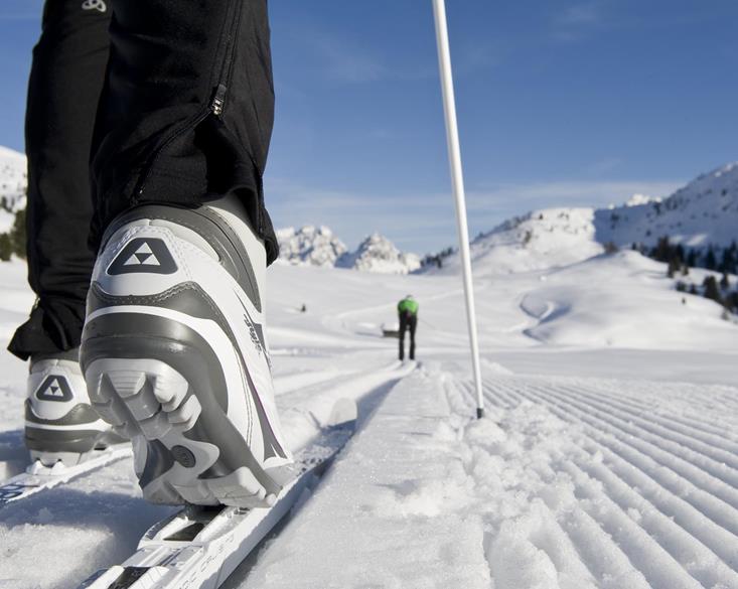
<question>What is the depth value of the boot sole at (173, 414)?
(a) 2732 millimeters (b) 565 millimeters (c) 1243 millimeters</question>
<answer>b</answer>
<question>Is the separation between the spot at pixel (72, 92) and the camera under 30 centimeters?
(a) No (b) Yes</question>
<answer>a</answer>
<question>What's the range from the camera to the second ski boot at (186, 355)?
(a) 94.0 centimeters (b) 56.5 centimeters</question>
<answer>b</answer>
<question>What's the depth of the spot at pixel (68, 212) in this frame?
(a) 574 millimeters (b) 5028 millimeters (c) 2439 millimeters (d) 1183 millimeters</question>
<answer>a</answer>
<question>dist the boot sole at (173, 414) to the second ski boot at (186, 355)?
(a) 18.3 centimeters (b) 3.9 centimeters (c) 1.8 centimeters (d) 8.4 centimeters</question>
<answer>b</answer>
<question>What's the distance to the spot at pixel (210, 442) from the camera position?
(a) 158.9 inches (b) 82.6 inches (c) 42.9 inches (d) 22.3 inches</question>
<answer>d</answer>
